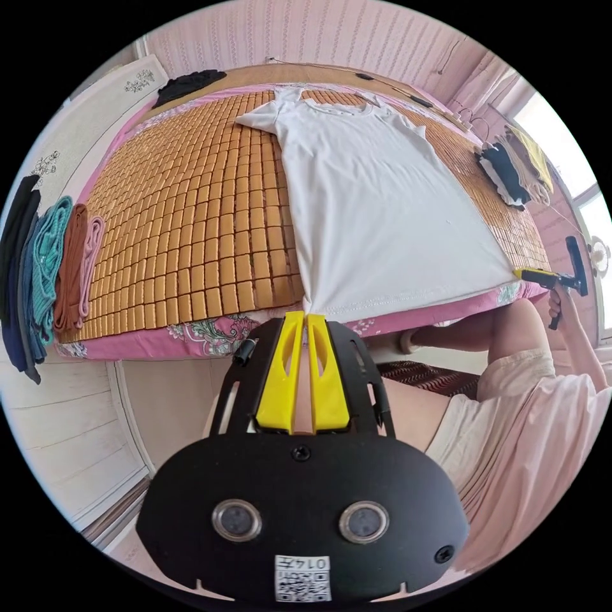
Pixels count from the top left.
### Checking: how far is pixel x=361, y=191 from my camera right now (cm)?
27.7 centimetres.

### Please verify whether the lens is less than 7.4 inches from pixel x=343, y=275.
No.

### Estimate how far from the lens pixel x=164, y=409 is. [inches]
27.8 inches.

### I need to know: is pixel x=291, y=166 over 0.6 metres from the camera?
No.

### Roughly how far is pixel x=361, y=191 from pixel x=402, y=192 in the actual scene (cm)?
9.7 centimetres.

